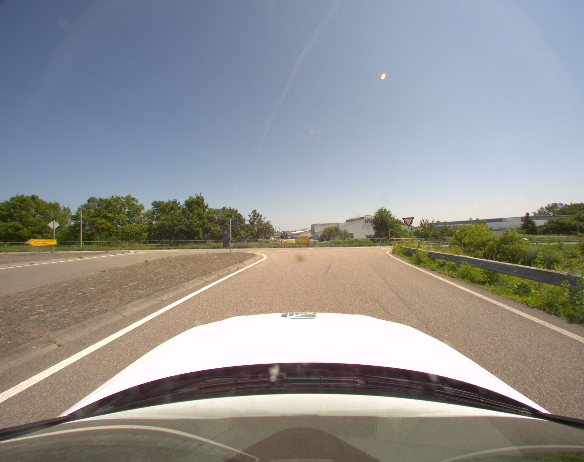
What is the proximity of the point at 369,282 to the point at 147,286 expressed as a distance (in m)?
6.25

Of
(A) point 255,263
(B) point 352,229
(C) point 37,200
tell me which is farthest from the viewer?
(B) point 352,229

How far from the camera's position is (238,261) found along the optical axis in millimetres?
11505

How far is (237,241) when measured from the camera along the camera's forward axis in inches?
1479

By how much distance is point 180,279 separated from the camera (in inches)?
266

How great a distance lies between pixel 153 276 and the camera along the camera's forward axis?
23.6ft

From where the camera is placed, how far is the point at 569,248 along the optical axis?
24182 millimetres

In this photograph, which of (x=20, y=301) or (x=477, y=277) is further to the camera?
(x=477, y=277)

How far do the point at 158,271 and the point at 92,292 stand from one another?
284 cm

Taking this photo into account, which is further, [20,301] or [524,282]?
[524,282]

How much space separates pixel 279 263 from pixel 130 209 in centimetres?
3874

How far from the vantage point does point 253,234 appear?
38.4 meters

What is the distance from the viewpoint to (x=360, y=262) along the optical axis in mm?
11092

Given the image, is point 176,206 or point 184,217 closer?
point 184,217

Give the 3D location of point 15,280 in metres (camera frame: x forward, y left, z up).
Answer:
(7.64, 9.80, -1.74)

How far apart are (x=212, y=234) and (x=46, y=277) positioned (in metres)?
29.5

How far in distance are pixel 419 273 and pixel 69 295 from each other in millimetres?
10172

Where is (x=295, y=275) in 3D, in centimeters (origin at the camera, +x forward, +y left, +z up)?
(794, 4, -162)

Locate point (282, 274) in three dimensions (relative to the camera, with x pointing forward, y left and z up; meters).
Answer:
(8.11, 0.51, -1.64)

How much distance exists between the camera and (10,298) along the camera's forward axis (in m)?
4.72

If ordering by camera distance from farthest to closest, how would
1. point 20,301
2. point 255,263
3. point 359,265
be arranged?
point 255,263
point 359,265
point 20,301

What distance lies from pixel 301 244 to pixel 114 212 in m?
32.0

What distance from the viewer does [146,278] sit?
693cm
